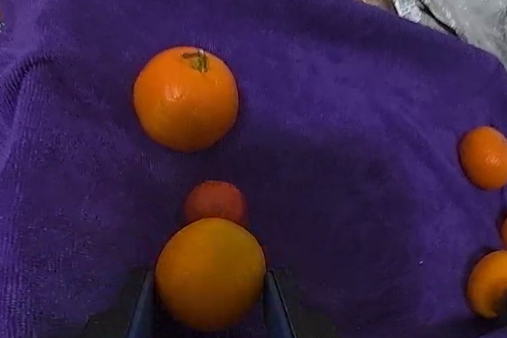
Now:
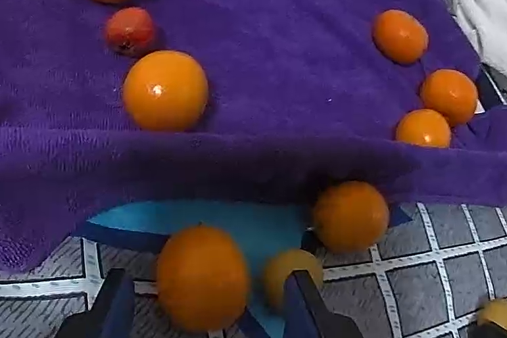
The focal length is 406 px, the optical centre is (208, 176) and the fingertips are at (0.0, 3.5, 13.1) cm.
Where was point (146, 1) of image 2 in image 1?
[227, 146]
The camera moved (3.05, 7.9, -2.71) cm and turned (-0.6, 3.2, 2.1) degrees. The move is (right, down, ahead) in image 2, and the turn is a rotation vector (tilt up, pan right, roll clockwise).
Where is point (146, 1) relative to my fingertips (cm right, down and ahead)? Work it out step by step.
In image 1: (227, 146)
Lens distortion: too large to triangulate
Estimated depth ≈ 20.8 cm
Right of the camera ≈ -3.4 cm
Down from the camera ≈ -9.7 cm
Offset = (right, down, depth) - fingertips = (-3.4, -9.7, 20.8) - (0.0, 3.5, 13.1) = (-3.4, -13.2, 7.7) cm
Between the fingers? no
